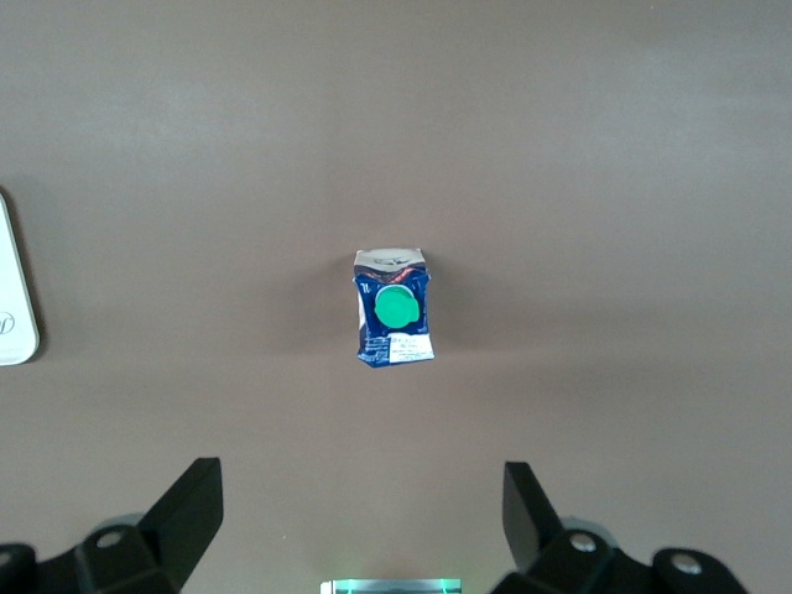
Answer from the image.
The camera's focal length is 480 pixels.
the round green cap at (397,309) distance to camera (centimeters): 38
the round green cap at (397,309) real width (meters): 0.03
